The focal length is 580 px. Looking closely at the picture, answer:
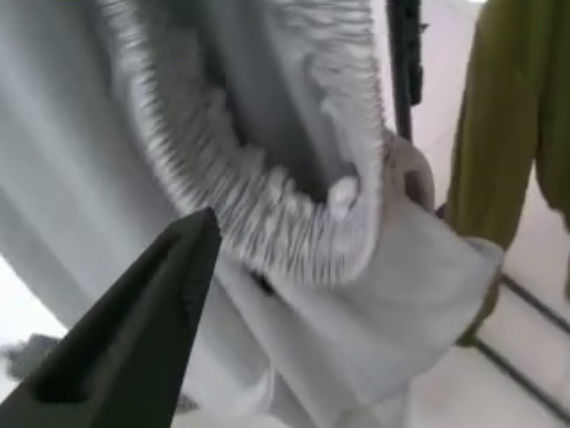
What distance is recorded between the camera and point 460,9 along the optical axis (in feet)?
4.979

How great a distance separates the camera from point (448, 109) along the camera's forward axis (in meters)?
1.377

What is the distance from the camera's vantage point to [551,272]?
3.672ft

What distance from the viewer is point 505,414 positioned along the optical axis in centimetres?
100.7

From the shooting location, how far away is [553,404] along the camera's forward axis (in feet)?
3.253

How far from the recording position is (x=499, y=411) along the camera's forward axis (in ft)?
3.322

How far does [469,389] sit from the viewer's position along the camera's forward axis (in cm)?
104.5

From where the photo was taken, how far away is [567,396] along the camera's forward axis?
3.257ft
